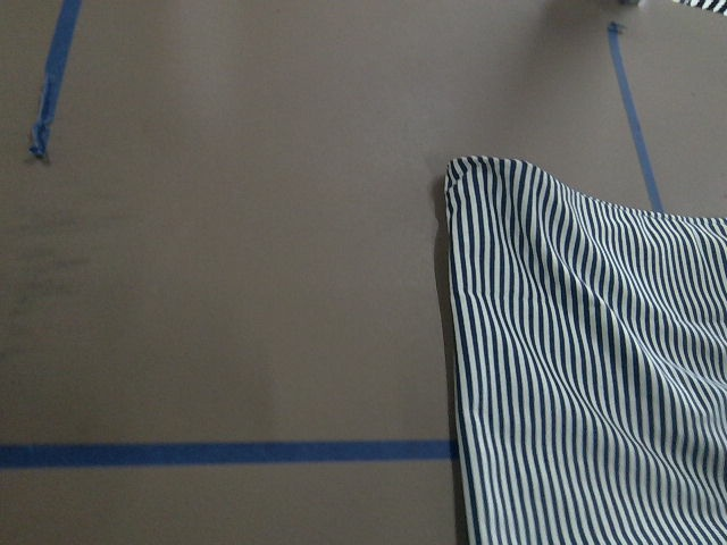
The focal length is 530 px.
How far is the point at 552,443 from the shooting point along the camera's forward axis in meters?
0.291

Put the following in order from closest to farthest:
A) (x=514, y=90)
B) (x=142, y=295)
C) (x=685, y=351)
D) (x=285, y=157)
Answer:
(x=142, y=295), (x=285, y=157), (x=685, y=351), (x=514, y=90)

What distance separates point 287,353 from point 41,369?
11.1 centimetres

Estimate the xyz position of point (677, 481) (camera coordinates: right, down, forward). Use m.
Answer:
(0.181, 0.119, 0.303)

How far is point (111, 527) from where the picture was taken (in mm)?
222

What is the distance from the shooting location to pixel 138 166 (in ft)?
0.938

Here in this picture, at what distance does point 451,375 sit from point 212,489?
13.5 centimetres

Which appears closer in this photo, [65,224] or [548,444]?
[65,224]

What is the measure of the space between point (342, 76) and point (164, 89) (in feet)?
0.371

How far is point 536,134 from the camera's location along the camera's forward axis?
14.93 inches

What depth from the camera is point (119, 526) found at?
0.223 meters

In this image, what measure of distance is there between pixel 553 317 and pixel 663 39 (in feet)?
1.029

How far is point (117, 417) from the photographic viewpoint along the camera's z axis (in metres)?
0.238

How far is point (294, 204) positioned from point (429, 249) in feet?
0.277

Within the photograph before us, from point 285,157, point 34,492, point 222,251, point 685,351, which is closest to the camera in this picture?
point 34,492

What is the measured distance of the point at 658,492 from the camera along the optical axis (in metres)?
0.300

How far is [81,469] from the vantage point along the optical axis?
227 millimetres

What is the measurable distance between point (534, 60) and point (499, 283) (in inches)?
7.82

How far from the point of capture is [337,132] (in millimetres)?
332

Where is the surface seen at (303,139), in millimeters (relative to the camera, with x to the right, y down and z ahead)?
(-37, -84, 323)

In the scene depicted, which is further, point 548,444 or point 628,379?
point 628,379

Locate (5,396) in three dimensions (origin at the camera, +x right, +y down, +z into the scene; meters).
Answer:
(-0.156, 0.053, 0.229)

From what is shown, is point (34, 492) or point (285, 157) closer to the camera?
point (34, 492)
